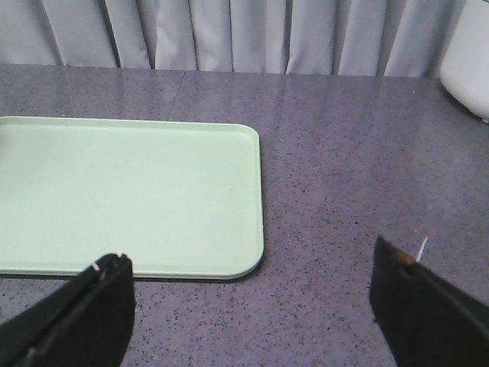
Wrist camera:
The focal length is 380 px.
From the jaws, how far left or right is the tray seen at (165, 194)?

left: 3.6 inches

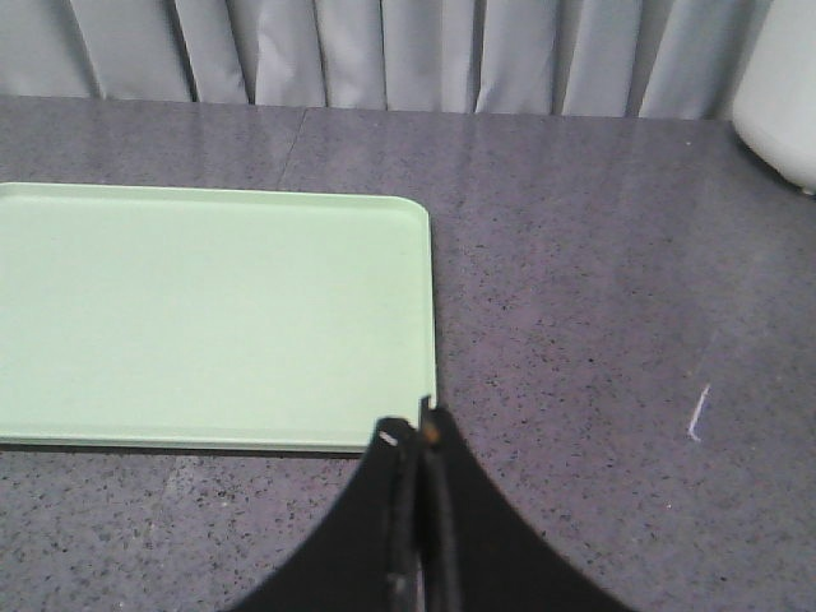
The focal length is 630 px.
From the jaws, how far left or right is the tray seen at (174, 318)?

left: 6.1 inches

